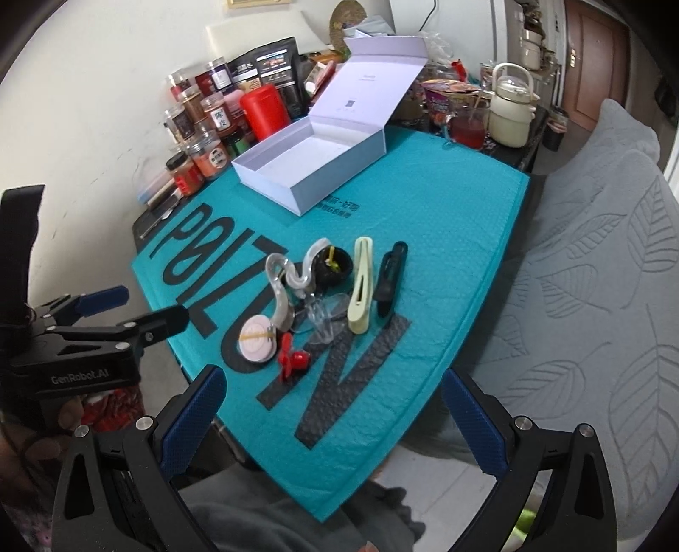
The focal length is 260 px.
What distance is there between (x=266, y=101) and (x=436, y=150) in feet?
1.368

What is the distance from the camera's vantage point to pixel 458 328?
0.256 meters

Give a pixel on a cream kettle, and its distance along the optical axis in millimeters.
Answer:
(512, 108), 335 millimeters

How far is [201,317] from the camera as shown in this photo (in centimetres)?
34.0

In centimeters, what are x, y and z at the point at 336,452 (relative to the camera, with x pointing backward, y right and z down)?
(-21.3, 0.3, 15.3)

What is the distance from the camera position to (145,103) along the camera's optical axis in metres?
0.438

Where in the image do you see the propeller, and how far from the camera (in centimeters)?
(292, 359), 26.7 centimeters

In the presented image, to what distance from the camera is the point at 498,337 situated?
34.5cm

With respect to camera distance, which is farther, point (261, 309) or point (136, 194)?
point (136, 194)

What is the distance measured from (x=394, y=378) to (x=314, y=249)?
17.6cm

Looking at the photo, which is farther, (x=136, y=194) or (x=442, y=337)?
(x=136, y=194)

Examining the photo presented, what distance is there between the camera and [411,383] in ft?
0.783

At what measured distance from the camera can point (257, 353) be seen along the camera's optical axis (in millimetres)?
280

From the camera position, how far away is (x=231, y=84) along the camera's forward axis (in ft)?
1.648

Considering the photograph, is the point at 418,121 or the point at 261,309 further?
the point at 418,121

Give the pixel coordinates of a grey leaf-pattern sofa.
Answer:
(594, 276)

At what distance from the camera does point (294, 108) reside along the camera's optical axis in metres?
0.594

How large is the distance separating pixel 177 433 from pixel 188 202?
62.8 cm

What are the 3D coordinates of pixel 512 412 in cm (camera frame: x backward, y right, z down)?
(-22.4, 20.5, 14.0)

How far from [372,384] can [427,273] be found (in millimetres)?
147
